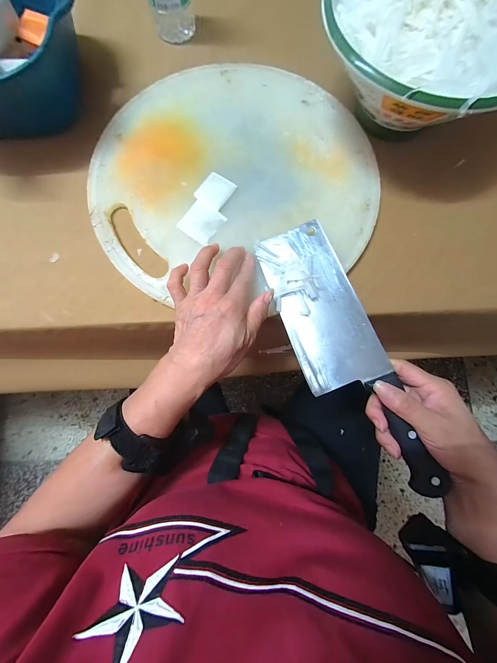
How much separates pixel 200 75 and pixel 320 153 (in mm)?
194

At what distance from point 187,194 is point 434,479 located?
38.7 centimetres

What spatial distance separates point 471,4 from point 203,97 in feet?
0.906

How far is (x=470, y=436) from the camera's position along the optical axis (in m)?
0.205

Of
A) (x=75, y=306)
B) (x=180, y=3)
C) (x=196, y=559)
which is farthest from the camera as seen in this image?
(x=180, y=3)

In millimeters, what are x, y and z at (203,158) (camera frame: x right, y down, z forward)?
(-56, -215, 311)

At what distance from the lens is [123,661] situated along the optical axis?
0.393ft

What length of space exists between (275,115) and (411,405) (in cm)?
37.8

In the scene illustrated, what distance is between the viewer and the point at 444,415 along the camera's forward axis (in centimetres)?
21.2

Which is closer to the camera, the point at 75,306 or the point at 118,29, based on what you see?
the point at 75,306

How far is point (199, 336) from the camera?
9.12 inches

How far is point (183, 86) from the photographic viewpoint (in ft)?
1.082

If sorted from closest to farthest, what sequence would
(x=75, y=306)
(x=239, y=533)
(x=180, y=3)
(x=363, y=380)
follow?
(x=239, y=533) → (x=363, y=380) → (x=75, y=306) → (x=180, y=3)

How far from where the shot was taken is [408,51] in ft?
0.743

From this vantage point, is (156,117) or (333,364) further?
(156,117)

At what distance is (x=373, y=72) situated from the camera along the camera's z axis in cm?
23.1

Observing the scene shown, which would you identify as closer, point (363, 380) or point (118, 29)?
point (363, 380)

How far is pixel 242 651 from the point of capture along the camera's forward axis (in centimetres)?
13.0

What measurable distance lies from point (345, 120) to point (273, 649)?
496 millimetres

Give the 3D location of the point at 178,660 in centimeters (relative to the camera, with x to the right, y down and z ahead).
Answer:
(-3.3, 15.7, 12.0)

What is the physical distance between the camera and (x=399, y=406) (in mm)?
222

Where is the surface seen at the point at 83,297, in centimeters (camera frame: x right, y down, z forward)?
(-19.1, -3.9, 28.9)

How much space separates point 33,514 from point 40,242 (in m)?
0.283
